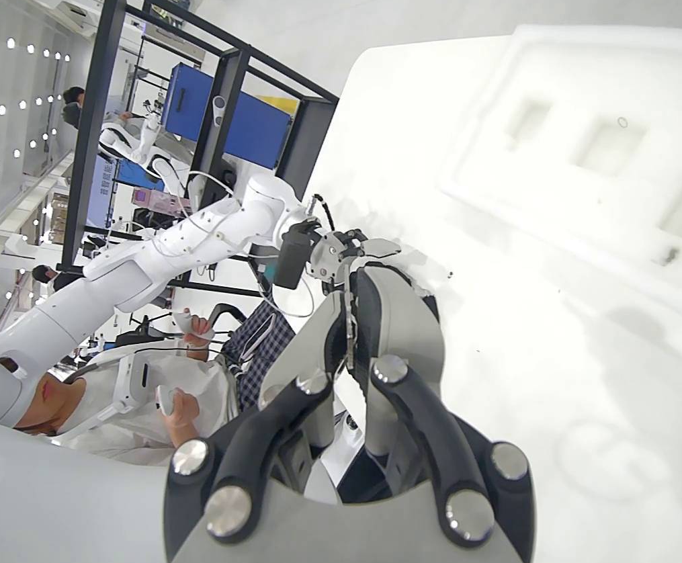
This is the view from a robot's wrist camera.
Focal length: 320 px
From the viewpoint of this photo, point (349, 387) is 56 centimetres away.
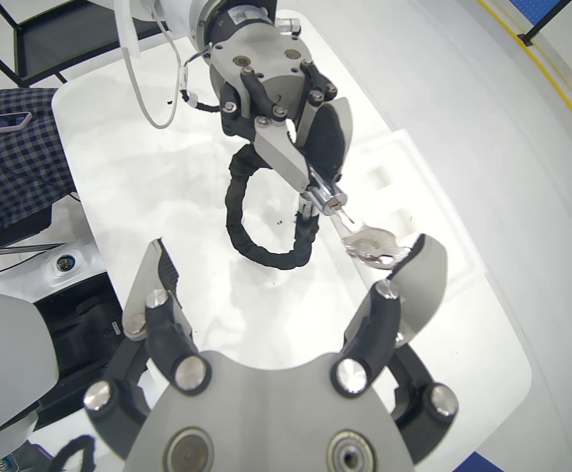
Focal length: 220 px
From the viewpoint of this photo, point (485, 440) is 34 centimetres away.
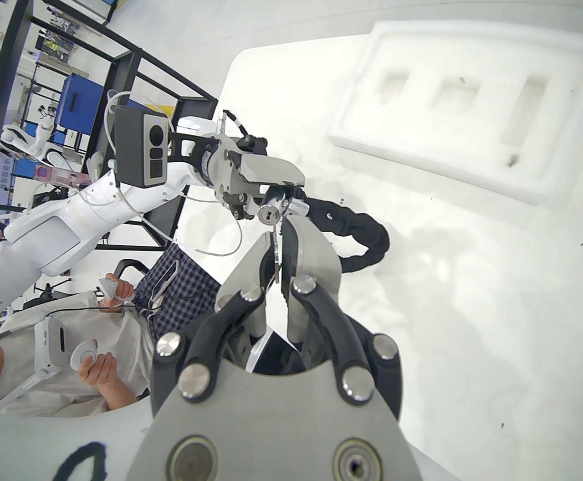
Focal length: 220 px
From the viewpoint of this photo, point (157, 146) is 20 centimetres away.
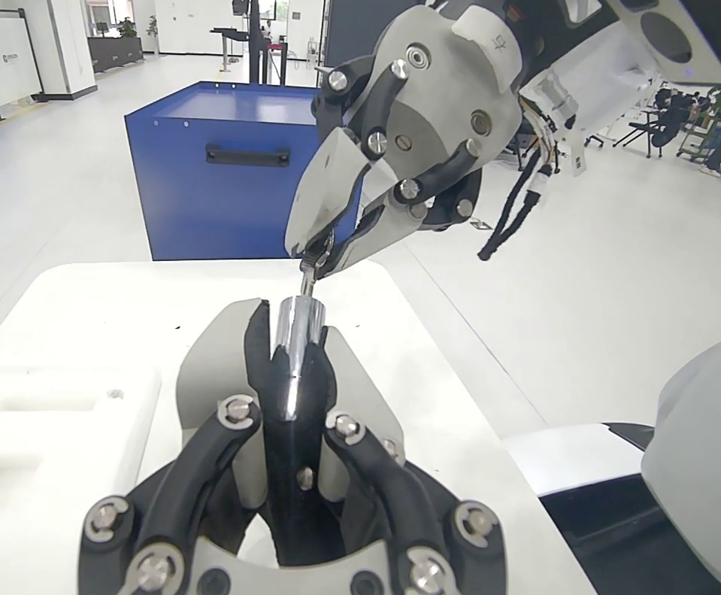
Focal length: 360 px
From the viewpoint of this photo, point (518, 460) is 72 centimetres away.
